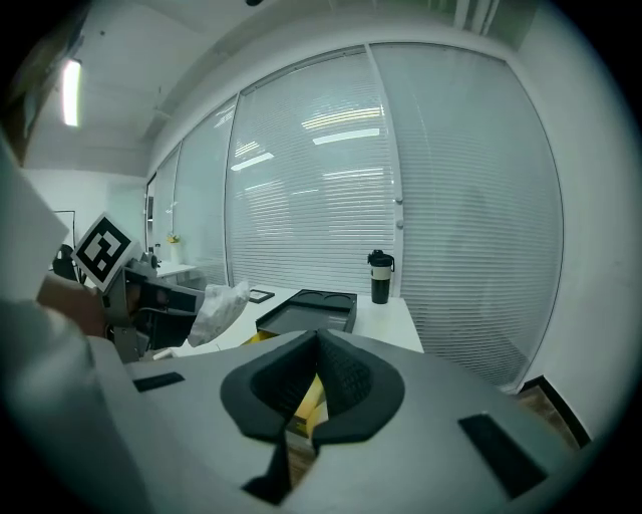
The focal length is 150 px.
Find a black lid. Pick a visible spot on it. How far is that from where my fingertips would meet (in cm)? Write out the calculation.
Where the fingertips would meet: pixel (312, 325), depth ≈ 10.7 cm
Black lid: pixel (379, 259), depth ≈ 54.2 cm
Ahead = object depth - fingertip depth = 54.2 - 10.7 = 43.5 cm
Right of the fingertips ≈ 22.3 cm
Down from the fingertips ≈ -3.2 cm
Total distance = sqrt(ahead^2 + right^2 + down^2) = sqrt(43.5^2 + 22.3^2 + (-3.2)^2) = 49.0 cm
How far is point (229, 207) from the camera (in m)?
0.916
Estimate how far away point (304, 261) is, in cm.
75.7
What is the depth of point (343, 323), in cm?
33.3
